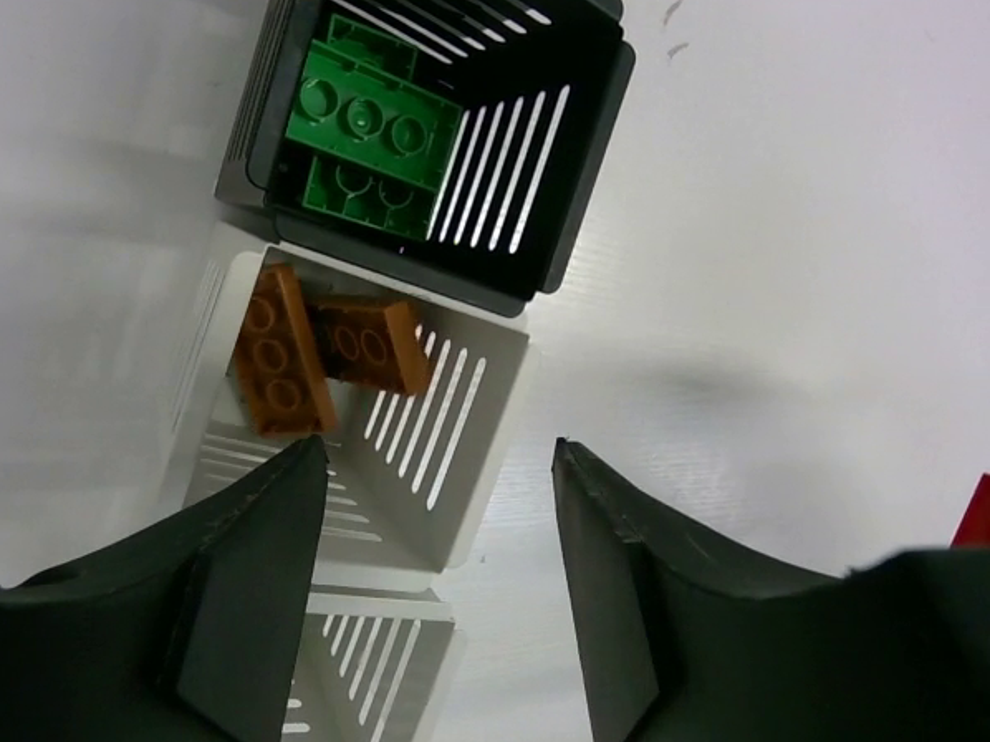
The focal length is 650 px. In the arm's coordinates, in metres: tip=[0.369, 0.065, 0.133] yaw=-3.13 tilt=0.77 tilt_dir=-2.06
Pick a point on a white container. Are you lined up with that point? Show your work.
White container: pixel (414, 459)
Where the gripper would land if it went straight down: (343, 379)
Error right in the image ≈ 0.017 m
Error up in the image ≈ -0.024 m
Image right, in the arm's axes = (cos(yaw), sin(yaw)) = (cos(-3.13), sin(-3.13)) = (-1.000, -0.012)
Image up, in the arm's axes = (-sin(yaw), cos(yaw)) = (0.012, -1.000)
Move = error right * image right + error up * image up = 0.017 * (-1.000, -0.012) + (-0.024) * (0.012, -1.000) = (-0.017, 0.024) m
New position = tip + move = (0.369, 0.065) + (-0.017, 0.024) = (0.352, 0.089) m
Length of the move = sqrt((-0.017)^2 + 0.024^2) = 0.029 m
Lined up (within 0.02 m)? 0.029 >= 0.02, so no
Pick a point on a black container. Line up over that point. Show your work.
Black container: pixel (528, 50)
Where the gripper would land if it went straight down: (343, 379)
Error right in the image ≈ 0.052 m
Error up in the image ≈ 0.103 m
Image right, in the arm's axes = (cos(yaw), sin(yaw)) = (cos(-3.13), sin(-3.13)) = (-1.000, -0.012)
Image up, in the arm's axes = (-sin(yaw), cos(yaw)) = (0.012, -1.000)
Move = error right * image right + error up * image up = 0.052 * (-1.000, -0.012) + 0.103 * (0.012, -1.000) = (-0.051, -0.104) m
New position = tip + move = (0.369, 0.065) + (-0.051, -0.104) = (0.318, -0.039) m
Length of the move = sqrt((-0.051)^2 + (-0.104)^2) = 0.116 m
Already lined up (within 0.02 m)? 0.116 >= 0.02, so no
